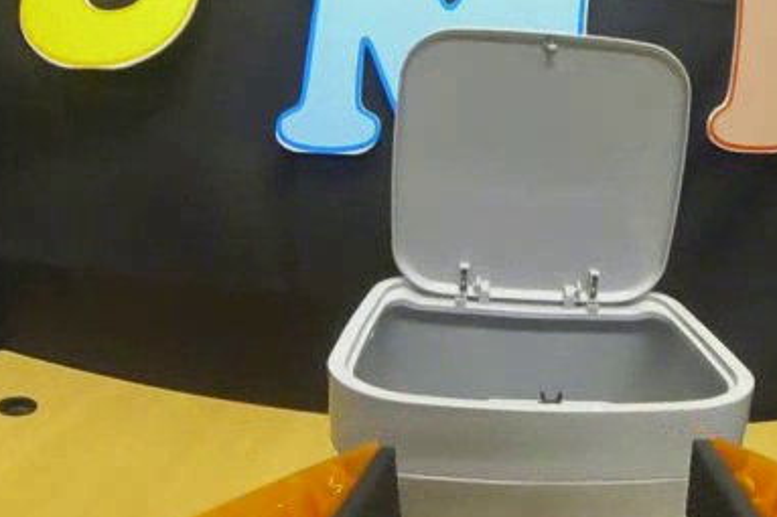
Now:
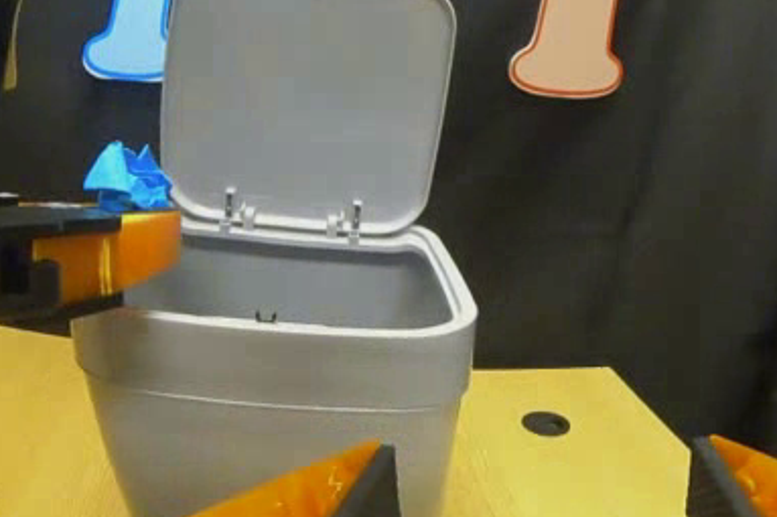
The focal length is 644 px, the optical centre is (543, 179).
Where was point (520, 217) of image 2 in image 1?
[720, 275]
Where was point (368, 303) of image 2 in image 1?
[608, 372]
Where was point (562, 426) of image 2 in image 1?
hidden
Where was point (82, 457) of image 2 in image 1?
out of view
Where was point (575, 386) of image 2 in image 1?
out of view
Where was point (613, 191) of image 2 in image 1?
out of view
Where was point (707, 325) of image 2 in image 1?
out of view
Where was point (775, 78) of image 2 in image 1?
out of view
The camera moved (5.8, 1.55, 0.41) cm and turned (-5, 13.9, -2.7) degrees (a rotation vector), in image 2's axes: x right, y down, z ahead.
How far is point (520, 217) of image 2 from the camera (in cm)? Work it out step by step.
Match in image 1: (720, 275)
Lens distortion: too large to triangulate
Depth by eye ~ 80.3 cm
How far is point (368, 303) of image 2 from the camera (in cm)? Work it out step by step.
Match in image 1: (608, 372)
Lens distortion: too large to triangulate
Depth by eye ~ 46.3 cm
